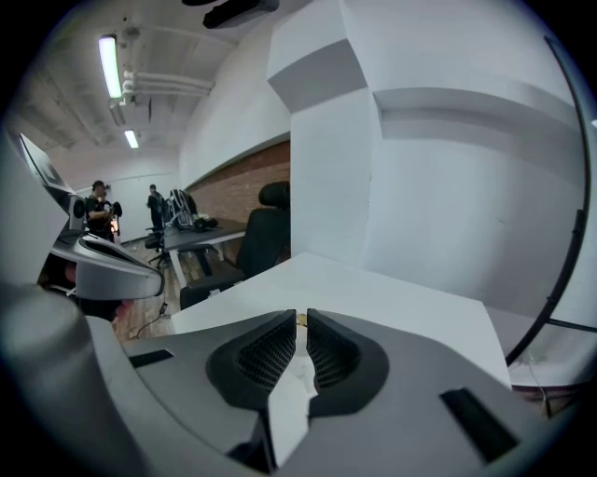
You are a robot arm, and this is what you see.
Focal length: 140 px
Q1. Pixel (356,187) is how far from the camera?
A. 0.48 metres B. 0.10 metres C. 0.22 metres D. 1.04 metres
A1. A

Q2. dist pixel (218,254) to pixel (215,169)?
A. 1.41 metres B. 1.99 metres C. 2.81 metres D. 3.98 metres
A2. A

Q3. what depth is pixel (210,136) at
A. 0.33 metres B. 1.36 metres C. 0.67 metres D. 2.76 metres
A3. B

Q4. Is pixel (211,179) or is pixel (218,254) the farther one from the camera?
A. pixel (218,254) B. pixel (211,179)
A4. A

